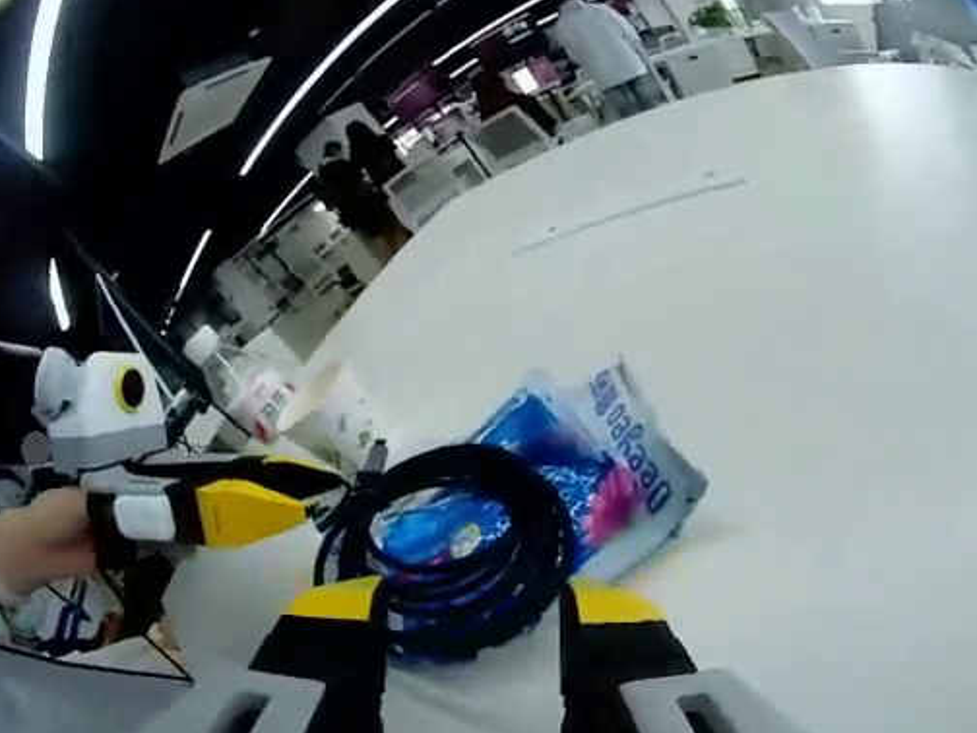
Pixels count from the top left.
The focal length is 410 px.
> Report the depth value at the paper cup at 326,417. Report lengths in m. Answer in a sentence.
Looking through the camera, the paper cup at 326,417 is about 0.267 m away.
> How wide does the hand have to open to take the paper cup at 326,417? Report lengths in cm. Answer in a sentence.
The real-world width of the paper cup at 326,417 is close to 5.9 cm.
